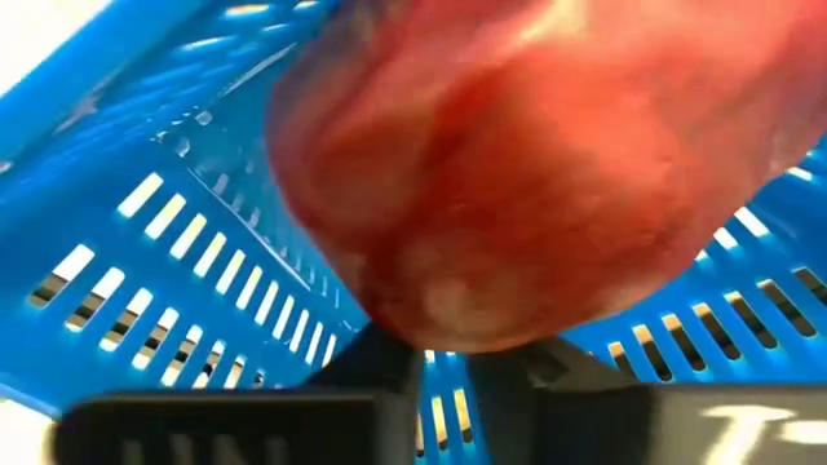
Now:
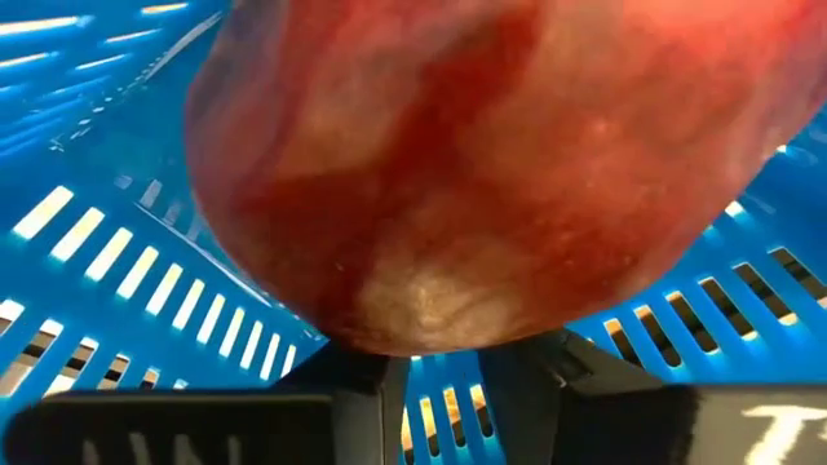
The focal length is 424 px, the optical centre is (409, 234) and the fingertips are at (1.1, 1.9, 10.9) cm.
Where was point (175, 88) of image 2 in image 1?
[260, 92]
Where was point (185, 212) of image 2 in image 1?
[247, 202]
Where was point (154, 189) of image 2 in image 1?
[223, 180]
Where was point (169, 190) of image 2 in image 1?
[236, 182]
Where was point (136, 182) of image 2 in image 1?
[213, 173]
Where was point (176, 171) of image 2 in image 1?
[248, 163]
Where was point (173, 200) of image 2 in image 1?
[239, 191]
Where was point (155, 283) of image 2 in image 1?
[223, 266]
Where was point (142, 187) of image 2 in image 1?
[216, 178]
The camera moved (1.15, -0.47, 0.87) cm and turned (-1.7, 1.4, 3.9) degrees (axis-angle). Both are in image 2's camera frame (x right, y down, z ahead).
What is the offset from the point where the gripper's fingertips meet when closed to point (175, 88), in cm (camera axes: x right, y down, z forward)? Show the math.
In image 1: (260, 92)
Lens distortion: small
Without the rotation = (260, 92) rotated by (1.7, -1.4, -3.9) degrees = (237, 88)
Parallax in x = 237 − 175 = 62 px
Pixels from centre = 237 − 409 = -172 px
Depth = (focal length × move right − pixels from centre × move ahead) / parallax = (424 × 1.15 − (-172) × 0.87) / 62 = (487.6 − (-149.64)) / 62 = 637.24 / 62 = 10.3 cm
Right of the camera = (x − centre x) × depth / focal length = (175 − 409) × 10.3 / 424 = -5.7 cm
Down from the camera = (y − centre y) × depth / focal length = (88 − 234) × 10.3 / 424 = -3.5 cm
Offset = (right, down, depth) − fingertips = (-5.7, -3.5, 10.3) − (1.1, 1.9, 10.9) = (-6.8, -5.4, -0.6) cm
Between the fingers? no
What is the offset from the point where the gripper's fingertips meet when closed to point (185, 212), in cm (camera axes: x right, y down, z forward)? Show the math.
In image 1: (247, 202)
Lens distortion: small
Without the rotation = (247, 202) rotated by (1.7, -1.4, -3.9) degrees = (232, 201)
Parallax in x = 232 − 185 = 47 px
Pixels from centre = 232 − 409 = -177 px
Depth = (focal length × move right − pixels from centre × move ahead) / parallax = (424 × 1.15 − (-177) × 0.87) / 47 = (487.6 − (-153.99)) / 47 = 641.59 / 47 = 13.7 cm
Right of the camera = (x − centre x) × depth / focal length = (185 − 409) × 13.7 / 424 = -7.2 cm
Down from the camera = (y − centre y) × depth / focal length = (212 − 234) × 13.7 / 424 = -0.7 cm
Offset = (right, down, depth) − fingertips = (-7.2, -0.7, 13.7) − (1.1, 1.9, 10.9) = (-8.3, -2.6, 2.8) cm
Between the fingers? no
